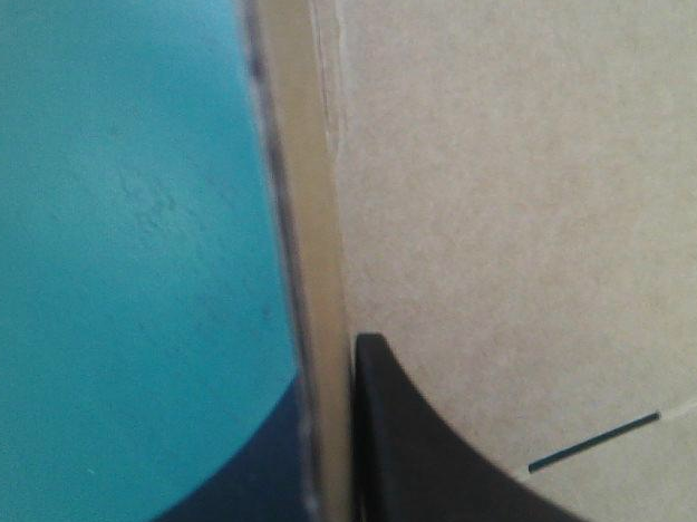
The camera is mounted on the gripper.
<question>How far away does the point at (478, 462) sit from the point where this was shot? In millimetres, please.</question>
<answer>72 millimetres</answer>
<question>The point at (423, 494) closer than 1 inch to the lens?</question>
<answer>Nope</answer>
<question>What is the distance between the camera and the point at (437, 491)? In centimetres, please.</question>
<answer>6.5 centimetres</answer>
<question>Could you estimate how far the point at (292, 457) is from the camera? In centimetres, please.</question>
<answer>7.5 centimetres</answer>
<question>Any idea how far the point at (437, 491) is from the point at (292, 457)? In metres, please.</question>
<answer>0.020 metres</answer>
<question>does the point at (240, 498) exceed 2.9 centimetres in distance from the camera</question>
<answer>Yep</answer>
